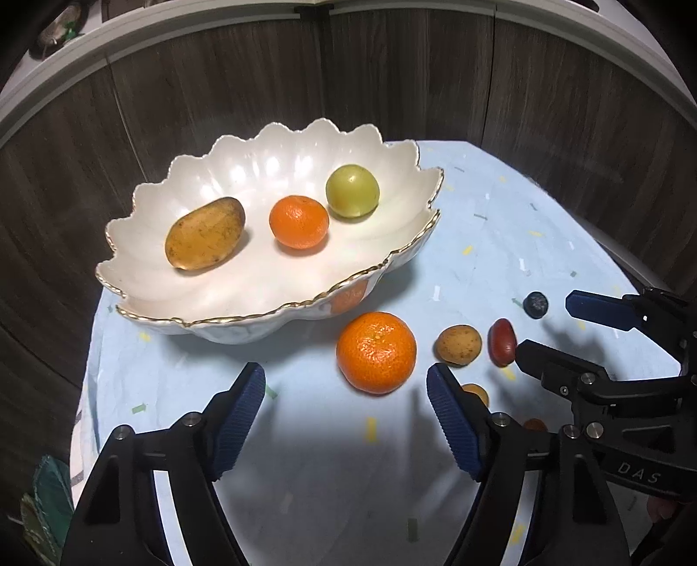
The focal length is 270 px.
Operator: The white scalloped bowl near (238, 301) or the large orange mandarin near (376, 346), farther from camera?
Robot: the white scalloped bowl
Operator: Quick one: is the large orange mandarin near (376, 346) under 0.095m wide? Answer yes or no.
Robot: yes
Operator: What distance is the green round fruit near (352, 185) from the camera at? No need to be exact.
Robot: 0.21m
